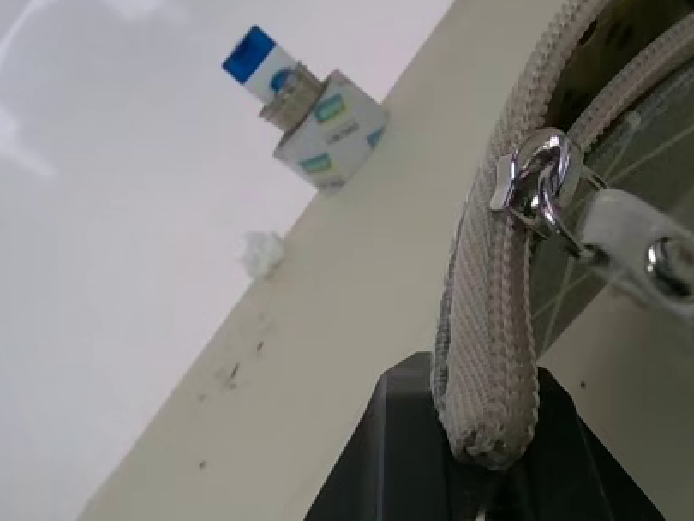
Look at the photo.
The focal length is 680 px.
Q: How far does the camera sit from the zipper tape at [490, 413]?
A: about 2.5 inches
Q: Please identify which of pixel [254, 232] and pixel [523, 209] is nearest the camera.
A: pixel [523, 209]
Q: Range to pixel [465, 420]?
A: about 2.5 inches
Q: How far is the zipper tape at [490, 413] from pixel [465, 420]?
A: about 0.1 inches
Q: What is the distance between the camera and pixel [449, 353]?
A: about 2.7 inches
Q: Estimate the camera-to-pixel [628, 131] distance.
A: about 3.3 inches
